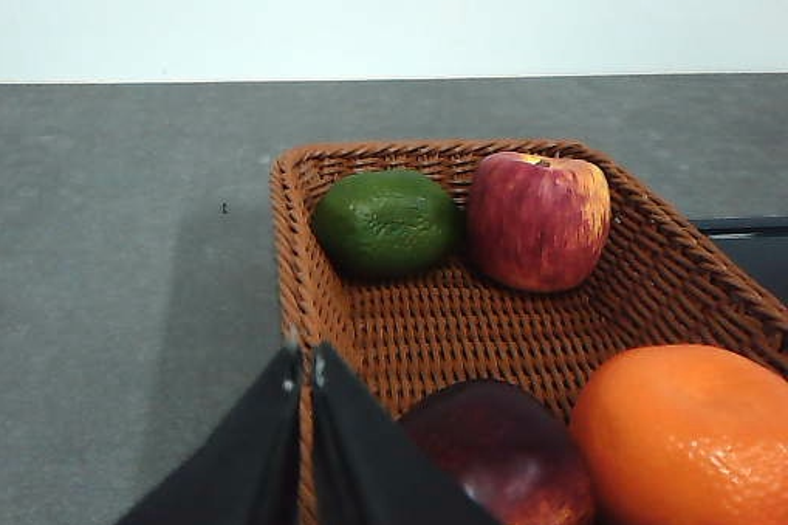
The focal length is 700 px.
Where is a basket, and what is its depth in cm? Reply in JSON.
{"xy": [449, 330], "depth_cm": 34.5}
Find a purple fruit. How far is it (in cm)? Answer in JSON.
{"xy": [499, 459], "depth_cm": 20.3}
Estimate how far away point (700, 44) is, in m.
0.78
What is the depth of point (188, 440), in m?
0.29
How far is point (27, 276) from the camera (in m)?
0.40
